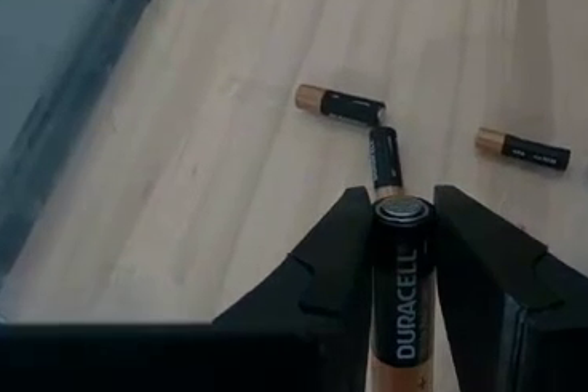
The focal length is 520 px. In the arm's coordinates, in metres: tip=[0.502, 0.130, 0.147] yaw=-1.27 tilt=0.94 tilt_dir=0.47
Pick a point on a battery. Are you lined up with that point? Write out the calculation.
Battery: pixel (401, 287)
Where the gripper would land if lowered vertically: (392, 213)
Offset right in the picture ≈ 0.001 m
Offset up in the picture ≈ -0.016 m
Picture right, in the arm's axes = (cos(yaw), sin(yaw)) = (cos(-1.27), sin(-1.27)) = (0.296, -0.955)
Picture up, in the arm's axes = (-sin(yaw), cos(yaw)) = (0.955, 0.296)
Move = offset right * picture right + offset up * picture up = 0.001 * (0.296, -0.955) + (-0.016) * (0.955, 0.296) = (-0.015, -0.006) m
Target = tip + move = (0.502, 0.130) + (-0.015, -0.006) = (0.487, 0.124) m
Length of the move = sqrt((-0.015)^2 + (-0.006)^2) = 0.016 m
Lined up (within 0.02 m)? 0.016 < 0.02, so yes
